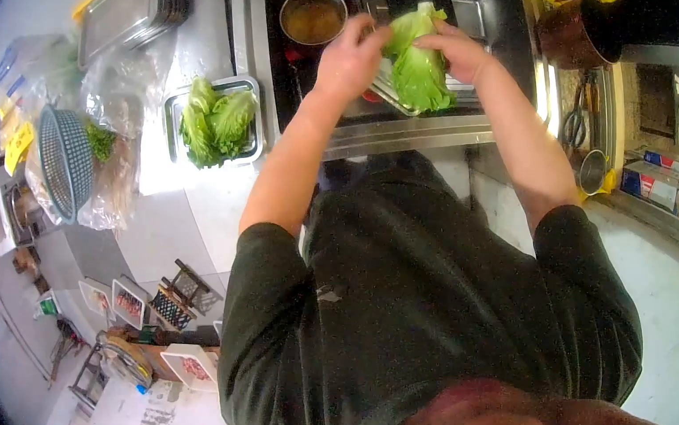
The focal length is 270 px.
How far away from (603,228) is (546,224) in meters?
0.50

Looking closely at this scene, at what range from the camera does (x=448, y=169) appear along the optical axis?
55.12 inches

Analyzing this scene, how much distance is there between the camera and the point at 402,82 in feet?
1.19

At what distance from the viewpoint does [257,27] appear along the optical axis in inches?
18.16

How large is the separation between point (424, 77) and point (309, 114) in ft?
0.56

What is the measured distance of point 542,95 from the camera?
514 mm

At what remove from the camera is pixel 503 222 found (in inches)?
43.74

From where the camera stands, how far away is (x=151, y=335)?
5.028 feet

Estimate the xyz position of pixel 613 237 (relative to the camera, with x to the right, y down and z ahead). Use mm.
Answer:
(743, 80, 456)

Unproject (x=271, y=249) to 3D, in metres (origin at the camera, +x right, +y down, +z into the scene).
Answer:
(-0.075, 0.041, 0.290)

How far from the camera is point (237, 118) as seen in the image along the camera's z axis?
0.49 meters

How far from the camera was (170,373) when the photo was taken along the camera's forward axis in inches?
54.77

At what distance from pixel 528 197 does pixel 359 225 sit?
0.24m

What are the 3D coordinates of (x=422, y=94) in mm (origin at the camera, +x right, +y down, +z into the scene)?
(117, -170, 354)

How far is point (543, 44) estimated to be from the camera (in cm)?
46.2
